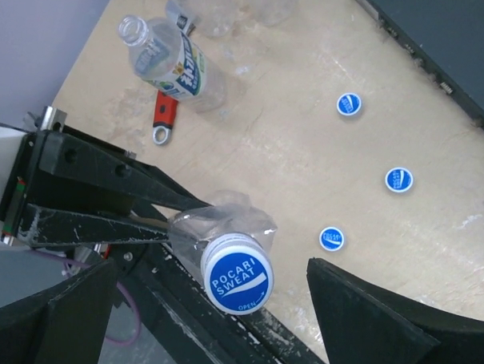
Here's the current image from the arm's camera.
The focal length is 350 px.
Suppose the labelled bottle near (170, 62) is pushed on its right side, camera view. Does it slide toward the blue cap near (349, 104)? no
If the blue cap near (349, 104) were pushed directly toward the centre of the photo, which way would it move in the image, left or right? left
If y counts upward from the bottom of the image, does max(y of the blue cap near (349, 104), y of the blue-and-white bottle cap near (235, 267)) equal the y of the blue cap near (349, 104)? yes
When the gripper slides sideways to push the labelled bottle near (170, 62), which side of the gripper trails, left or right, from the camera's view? right
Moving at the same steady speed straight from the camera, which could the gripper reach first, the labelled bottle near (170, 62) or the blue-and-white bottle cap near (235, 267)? the blue-and-white bottle cap
